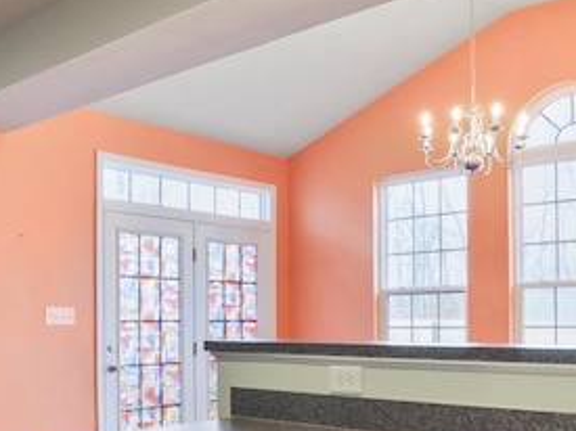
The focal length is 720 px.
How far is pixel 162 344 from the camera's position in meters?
5.40

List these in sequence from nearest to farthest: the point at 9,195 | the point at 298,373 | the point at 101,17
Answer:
the point at 298,373 < the point at 101,17 < the point at 9,195

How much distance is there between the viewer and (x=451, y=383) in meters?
1.84

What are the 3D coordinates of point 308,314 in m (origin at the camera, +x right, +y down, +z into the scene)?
(0.19, 0.89, 6.39)

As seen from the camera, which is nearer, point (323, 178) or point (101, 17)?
point (101, 17)

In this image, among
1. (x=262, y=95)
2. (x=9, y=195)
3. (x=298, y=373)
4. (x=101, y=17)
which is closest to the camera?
(x=298, y=373)

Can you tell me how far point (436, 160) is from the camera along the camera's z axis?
5.60 metres

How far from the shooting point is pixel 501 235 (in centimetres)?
519

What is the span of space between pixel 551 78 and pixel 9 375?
405 centimetres

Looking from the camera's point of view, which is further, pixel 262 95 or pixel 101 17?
pixel 262 95

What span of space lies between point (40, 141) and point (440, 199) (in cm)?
288

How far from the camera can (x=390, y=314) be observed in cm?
587

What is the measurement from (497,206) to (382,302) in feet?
4.20

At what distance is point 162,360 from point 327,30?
2.62 meters

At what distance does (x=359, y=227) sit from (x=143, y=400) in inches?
88.1

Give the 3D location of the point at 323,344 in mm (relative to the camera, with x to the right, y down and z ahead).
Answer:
(111, 399, 2194)

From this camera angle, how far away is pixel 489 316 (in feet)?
16.9

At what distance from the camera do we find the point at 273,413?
227cm

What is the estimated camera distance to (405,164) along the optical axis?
19.2ft

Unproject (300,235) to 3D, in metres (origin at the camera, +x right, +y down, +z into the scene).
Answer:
(0.12, 0.19, 6.51)

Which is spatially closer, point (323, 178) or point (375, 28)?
point (375, 28)

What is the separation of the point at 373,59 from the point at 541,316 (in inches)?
89.0

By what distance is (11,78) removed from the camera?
370cm
